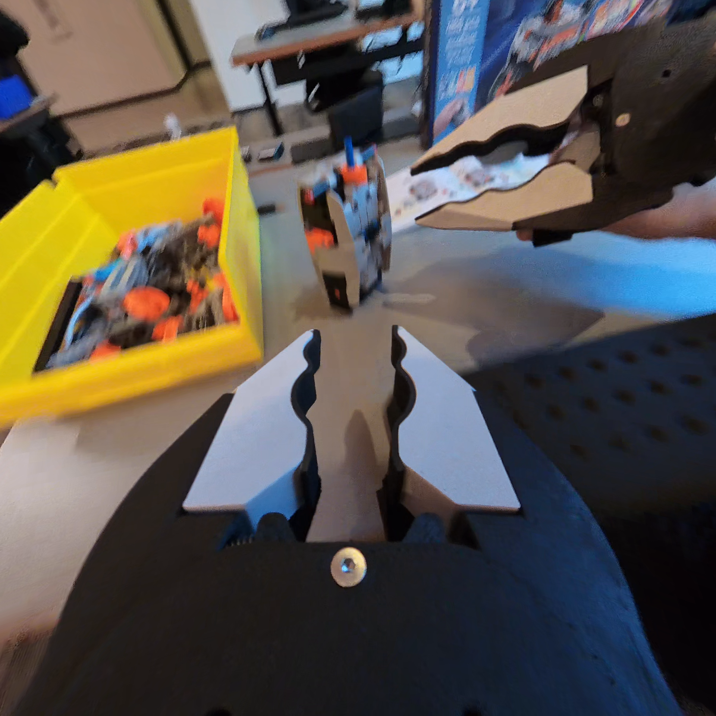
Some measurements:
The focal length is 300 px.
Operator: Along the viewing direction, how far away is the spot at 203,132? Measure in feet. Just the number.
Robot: 11.3
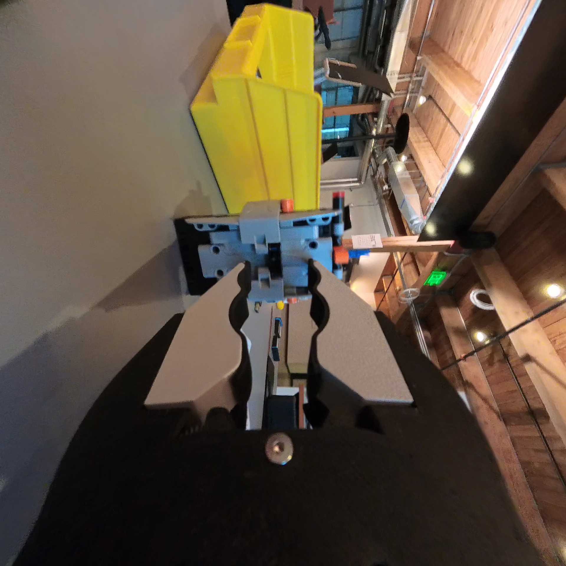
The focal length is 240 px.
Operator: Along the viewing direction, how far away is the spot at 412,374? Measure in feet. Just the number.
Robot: 0.2
